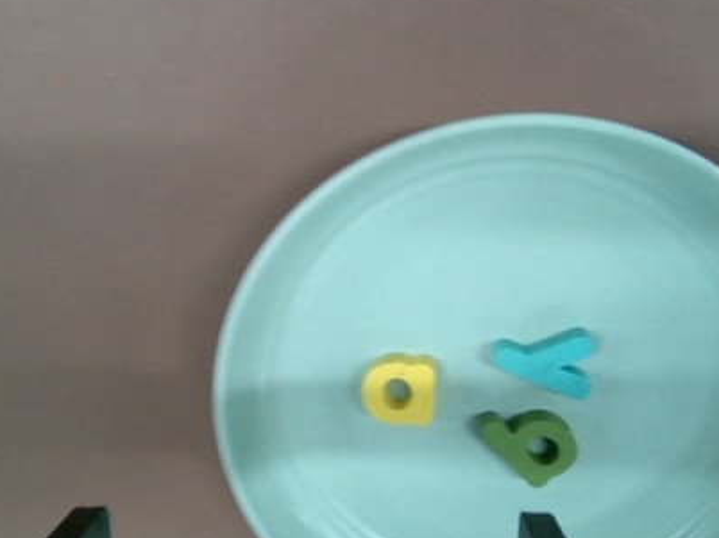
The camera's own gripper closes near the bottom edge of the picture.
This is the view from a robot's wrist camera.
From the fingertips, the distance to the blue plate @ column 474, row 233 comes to 11cm.
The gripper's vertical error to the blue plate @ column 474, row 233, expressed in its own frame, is 7cm up.
